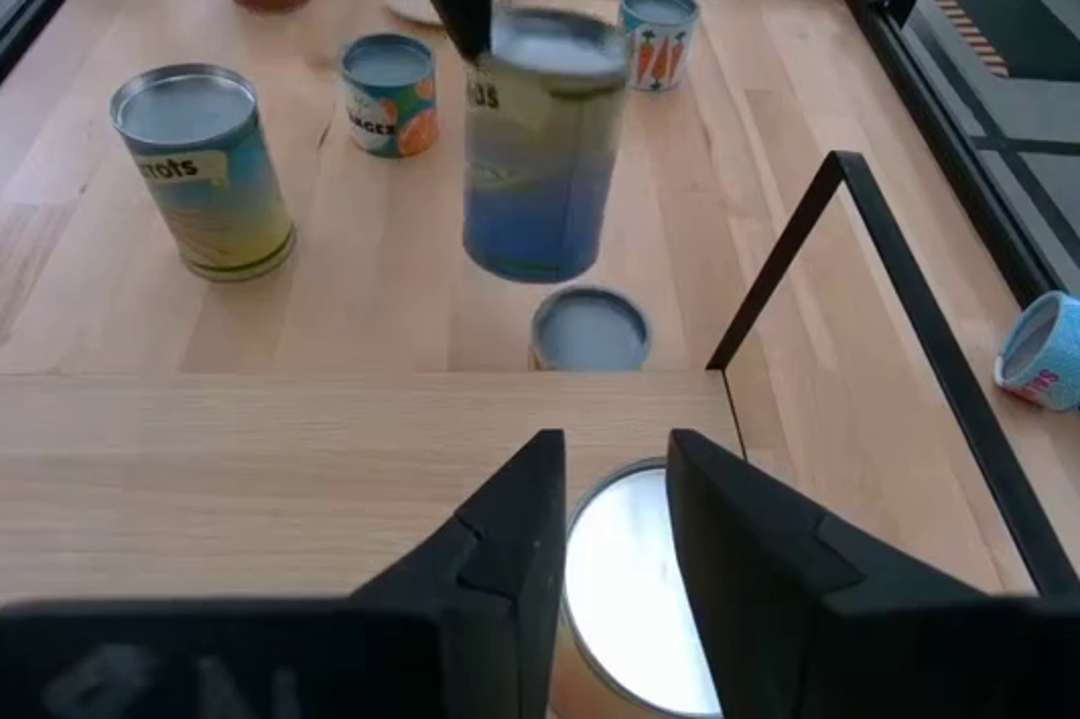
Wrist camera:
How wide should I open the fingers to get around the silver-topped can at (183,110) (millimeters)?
62 mm
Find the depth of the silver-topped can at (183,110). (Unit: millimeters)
328 mm
